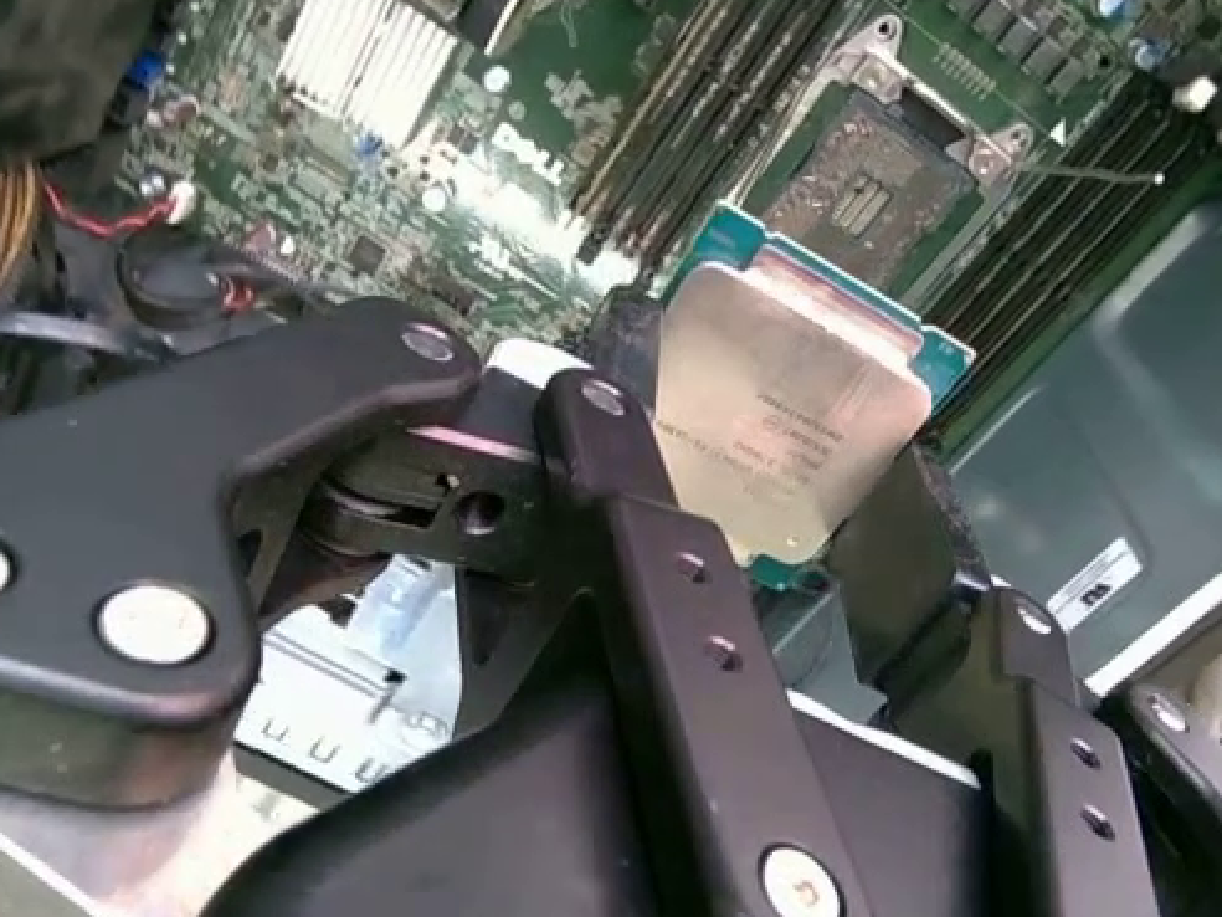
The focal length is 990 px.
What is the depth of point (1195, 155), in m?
0.316
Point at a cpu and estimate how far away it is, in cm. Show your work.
Pixel: (796, 396)
Endpoints: (659, 326), (882, 471)
Apparent size = sqrt((882 - 659)^2 + (471 - 326)^2) = 266 px
Real size: about 4.1 cm
Distance from the camera = focal length * real size / apparent size = 990 * 4.1 / 266 = 15.3 cm
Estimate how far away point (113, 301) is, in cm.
34.9
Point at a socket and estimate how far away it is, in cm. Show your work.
Pixel: (892, 175)
Endpoints: (791, 142), (948, 242)
Apparent size = sqrt((948 - 791)^2 + (242 - 142)^2) = 186 px
Real size: about 6.4 cm
Distance from the camera = focal length * real size / apparent size = 990 * 6.4 / 186 = 34.1 cm
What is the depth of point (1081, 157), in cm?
32.0
